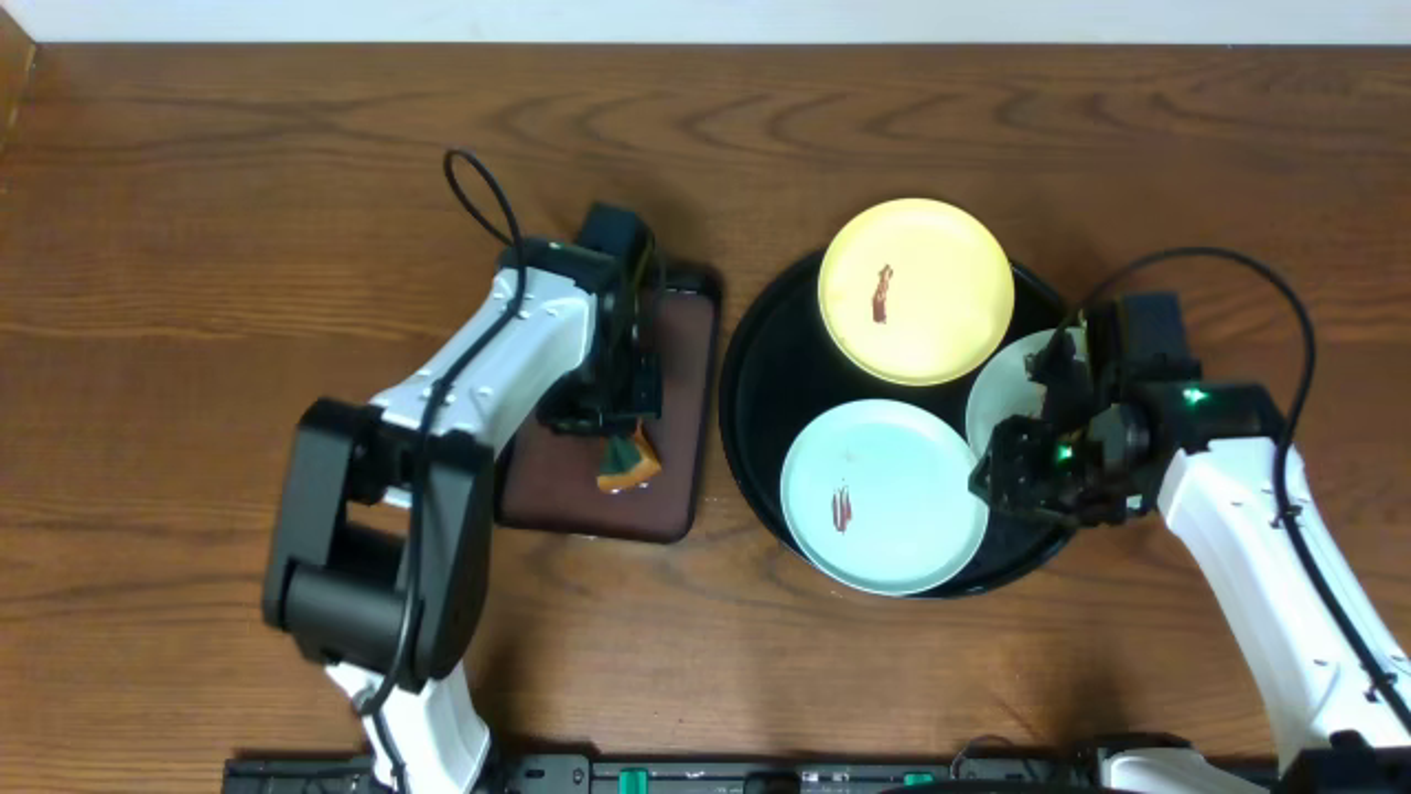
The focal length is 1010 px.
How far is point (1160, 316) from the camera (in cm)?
63.8
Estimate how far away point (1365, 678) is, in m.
0.44
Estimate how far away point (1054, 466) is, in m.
0.71
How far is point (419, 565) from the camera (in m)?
0.47
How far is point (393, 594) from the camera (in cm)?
48.3
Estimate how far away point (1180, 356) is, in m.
0.63
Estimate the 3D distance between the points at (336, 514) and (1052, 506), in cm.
49.4
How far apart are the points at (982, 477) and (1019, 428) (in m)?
0.09
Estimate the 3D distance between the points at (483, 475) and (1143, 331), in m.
0.42
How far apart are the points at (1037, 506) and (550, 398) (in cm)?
38.5
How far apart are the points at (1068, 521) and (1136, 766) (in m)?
0.17
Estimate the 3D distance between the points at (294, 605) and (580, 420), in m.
0.34
